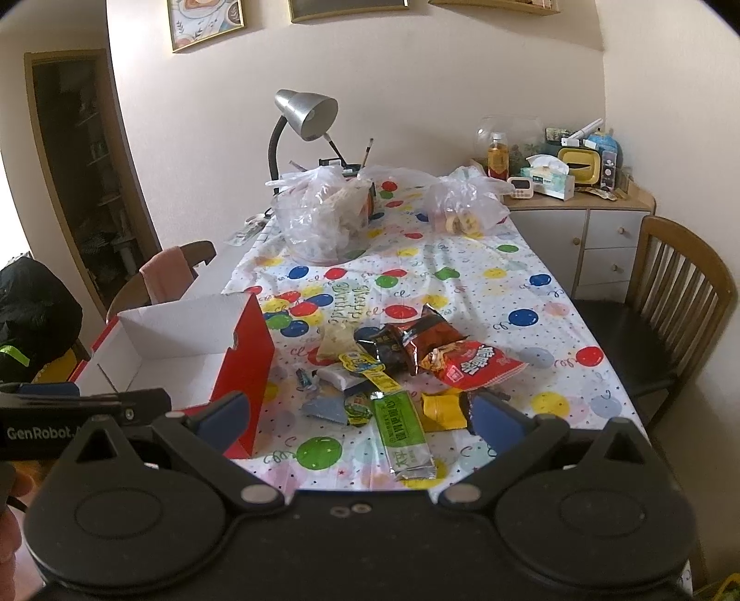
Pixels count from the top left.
depth of the surface at (614, 123): 34.6 inches
3D distance between the surface at (163, 123) and the surface at (454, 161): 42.5 inches
depth to the surface at (93, 204): 93.8 inches
the surface at (126, 441)–the surface at (93, 204) distance: 140.4 inches
the surface at (485, 141) camera range: 37.0 inches
the surface at (163, 123) depth: 38.5 inches
